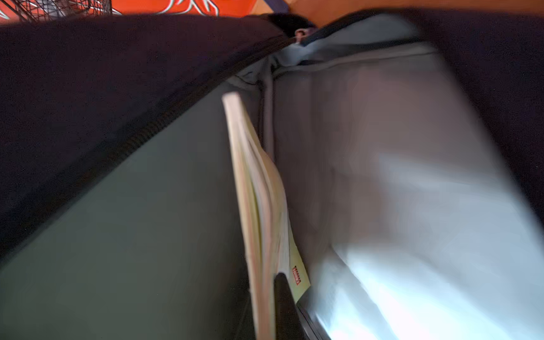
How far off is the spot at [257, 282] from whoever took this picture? The spot at [257, 282] sits about 8.6 cm away.
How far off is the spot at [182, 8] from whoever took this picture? The spot at [182, 8] sits about 49.3 cm away.
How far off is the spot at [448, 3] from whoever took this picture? The spot at [448, 3] sits about 14.4 cm away.
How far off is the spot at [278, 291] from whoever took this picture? The spot at [278, 291] sits about 8.1 cm away.
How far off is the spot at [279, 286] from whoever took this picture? The spot at [279, 286] sits about 8.4 cm away.
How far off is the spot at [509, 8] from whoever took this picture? The spot at [509, 8] sits about 11.9 cm away.
